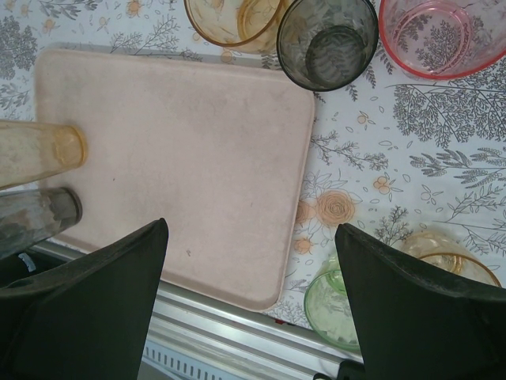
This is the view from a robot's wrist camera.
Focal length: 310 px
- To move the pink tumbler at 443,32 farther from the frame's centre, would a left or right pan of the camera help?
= left
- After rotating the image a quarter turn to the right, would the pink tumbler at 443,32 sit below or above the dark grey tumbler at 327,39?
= below
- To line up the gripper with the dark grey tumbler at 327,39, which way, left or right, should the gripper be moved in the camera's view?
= right
